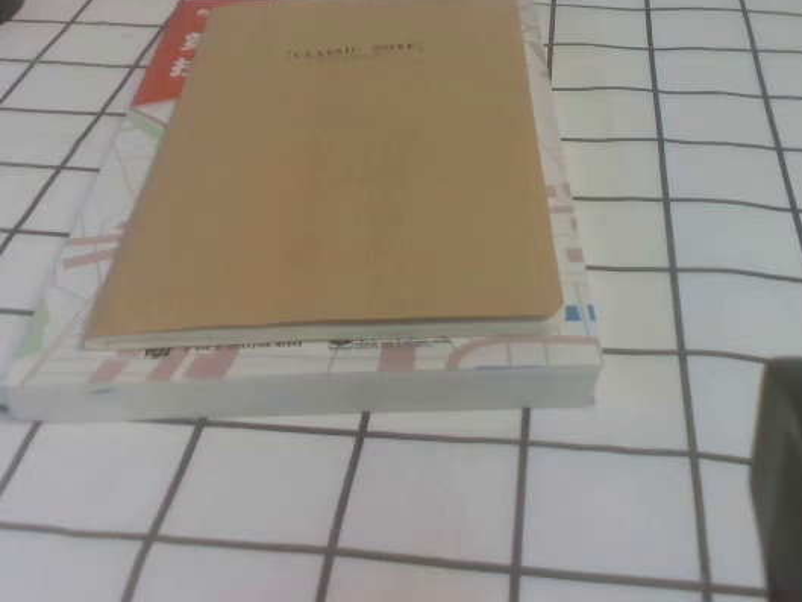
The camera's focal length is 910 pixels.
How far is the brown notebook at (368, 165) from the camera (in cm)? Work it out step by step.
Physical span: about 14.2 cm
Edge pixels: (150, 174), (539, 159)
Span in pixels = sqrt((539 - 150)^2 + (174 - 159)^2) = 389 px
Depth = focal length * physical span / span in pixels = 910 * 14.2 / 389 = 33.2 cm
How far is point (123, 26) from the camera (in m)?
0.468
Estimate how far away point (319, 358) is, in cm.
26.9
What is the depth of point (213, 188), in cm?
32.5
